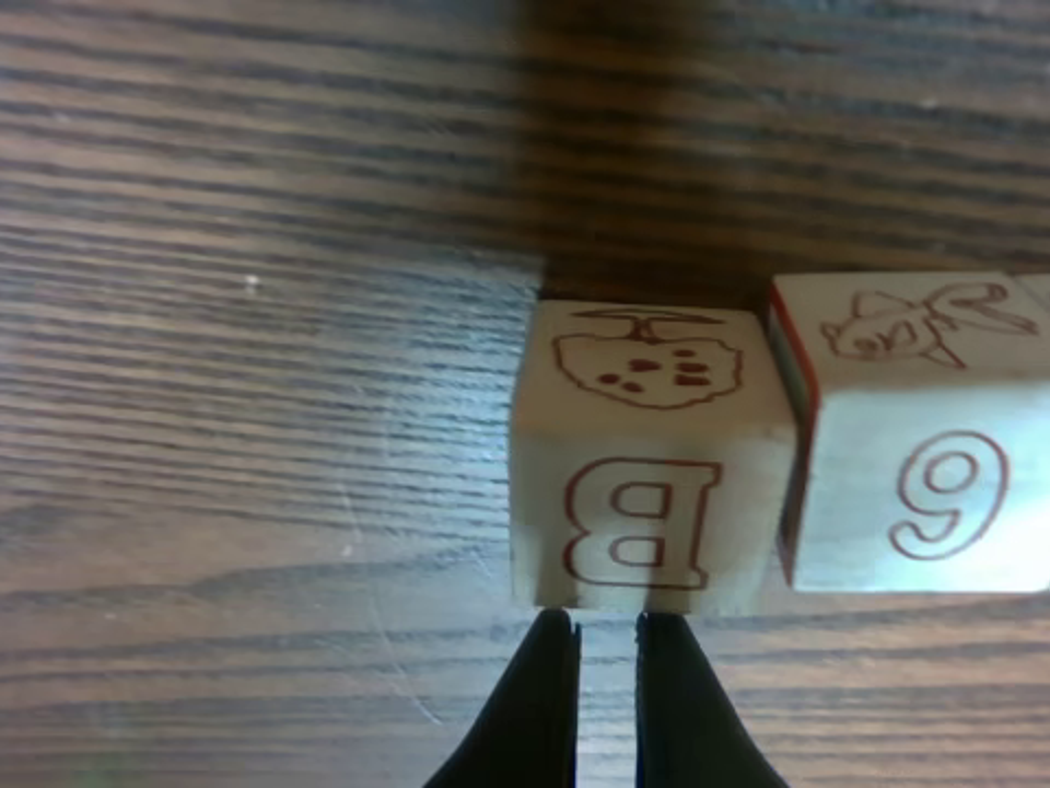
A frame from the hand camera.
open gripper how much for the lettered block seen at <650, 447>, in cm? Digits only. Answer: 2.9
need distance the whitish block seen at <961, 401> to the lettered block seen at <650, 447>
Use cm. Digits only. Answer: 3.1
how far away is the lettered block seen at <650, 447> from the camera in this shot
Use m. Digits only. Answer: 0.071
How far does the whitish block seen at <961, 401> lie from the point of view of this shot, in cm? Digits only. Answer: 7.0
